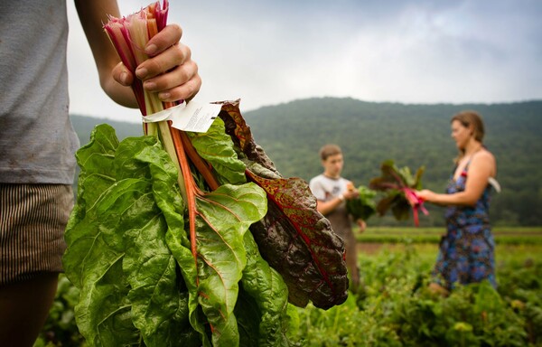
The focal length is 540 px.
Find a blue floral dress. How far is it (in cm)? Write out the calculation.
Position in the image: (466, 241)
Edges: (463, 284), (469, 163)
Apparent size = √((469 - 463)² + (284 - 163)²) = 121 px
Physical size ≈ 83.9 cm
Depth = focal length × physical size / apparent size = 540 × 83.9 / 121 = 374.4 cm
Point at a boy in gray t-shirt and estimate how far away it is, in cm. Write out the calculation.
Position in the image: (336, 202)
Edges: (323, 146), (356, 289)
Apparent size = √((356 - 323)² + (289 - 146)²) = 147 px
Physical size ≈ 126.1 cm
Depth = focal length × physical size / apparent size = 540 × 126.1 / 147 = 463.2 cm
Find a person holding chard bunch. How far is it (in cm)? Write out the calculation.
Position in the image: (467, 209)
Edges: (462, 283), (472, 111)
Apparent size = √((472 - 462)² + (283 - 111)²) = 172 px
Physical size ≈ 119.0 cm
Depth = focal length × physical size / apparent size = 540 × 119.0 / 172 = 373.6 cm
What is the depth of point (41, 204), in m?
1.817
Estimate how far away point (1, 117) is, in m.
1.752
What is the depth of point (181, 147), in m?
1.695
